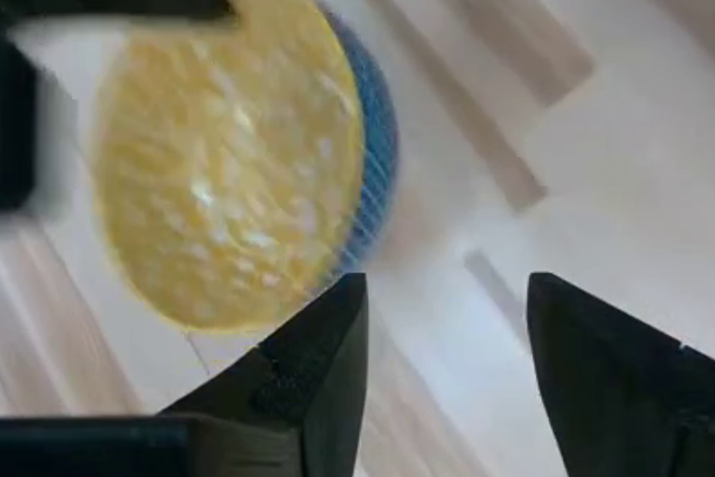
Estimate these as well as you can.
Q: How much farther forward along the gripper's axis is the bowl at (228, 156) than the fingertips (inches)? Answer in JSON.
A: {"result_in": 4.9}
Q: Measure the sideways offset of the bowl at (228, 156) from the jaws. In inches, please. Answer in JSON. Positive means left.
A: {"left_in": 3.0}
